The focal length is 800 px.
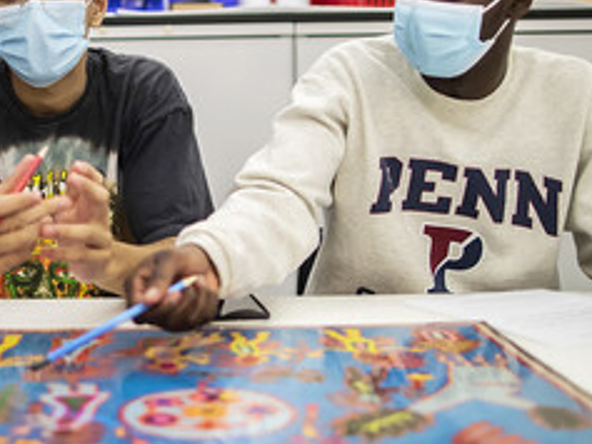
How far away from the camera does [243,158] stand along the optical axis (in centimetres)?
207

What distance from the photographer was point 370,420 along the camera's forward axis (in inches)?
25.1

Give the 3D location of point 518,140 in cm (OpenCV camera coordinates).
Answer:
(32, -12, 127)

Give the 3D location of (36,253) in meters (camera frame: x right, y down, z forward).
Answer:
(-0.37, 0.05, 1.10)

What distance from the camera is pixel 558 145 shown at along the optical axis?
127 cm

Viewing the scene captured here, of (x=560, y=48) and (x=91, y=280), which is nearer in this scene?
(x=91, y=280)

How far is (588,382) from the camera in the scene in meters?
0.76

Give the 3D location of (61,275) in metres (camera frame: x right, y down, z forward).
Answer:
(-0.38, 0.09, 1.27)

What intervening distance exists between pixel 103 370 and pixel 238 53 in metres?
1.41

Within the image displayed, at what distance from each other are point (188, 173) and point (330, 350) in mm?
518

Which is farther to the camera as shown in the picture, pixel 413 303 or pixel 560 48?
pixel 560 48

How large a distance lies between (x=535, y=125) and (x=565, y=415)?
69 centimetres

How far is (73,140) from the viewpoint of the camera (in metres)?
1.28

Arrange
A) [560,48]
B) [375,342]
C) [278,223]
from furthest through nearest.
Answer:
[560,48] → [278,223] → [375,342]

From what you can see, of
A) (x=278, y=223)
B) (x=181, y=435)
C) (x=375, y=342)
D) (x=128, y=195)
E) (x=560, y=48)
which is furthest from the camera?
(x=560, y=48)

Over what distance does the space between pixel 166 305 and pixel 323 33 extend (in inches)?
53.2

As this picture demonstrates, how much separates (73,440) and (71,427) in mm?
24

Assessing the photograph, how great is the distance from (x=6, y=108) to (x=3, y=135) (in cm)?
5

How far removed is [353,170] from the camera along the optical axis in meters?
1.24

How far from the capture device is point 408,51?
4.04ft

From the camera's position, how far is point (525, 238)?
1.24 meters

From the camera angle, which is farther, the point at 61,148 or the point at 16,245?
the point at 61,148

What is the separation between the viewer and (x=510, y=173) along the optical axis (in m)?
1.26
